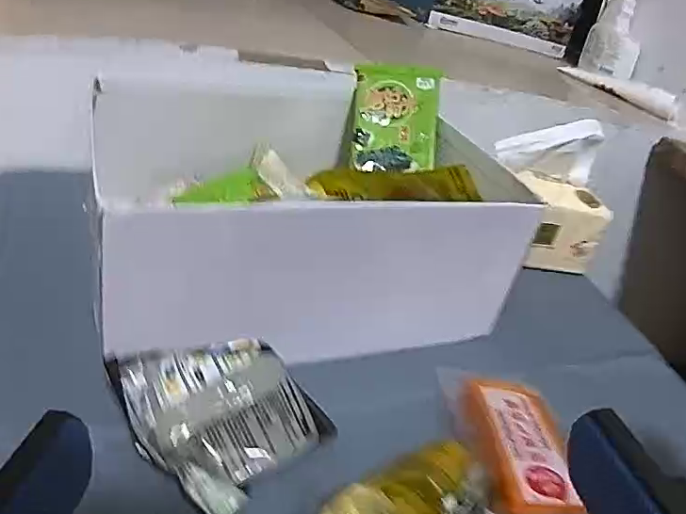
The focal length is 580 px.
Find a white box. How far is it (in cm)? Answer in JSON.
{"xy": [321, 280], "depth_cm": 33.2}
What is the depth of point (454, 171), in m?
0.394
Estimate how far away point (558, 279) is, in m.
0.548
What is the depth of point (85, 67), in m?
0.468
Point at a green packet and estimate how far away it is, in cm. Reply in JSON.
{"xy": [394, 110], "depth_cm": 49.3}
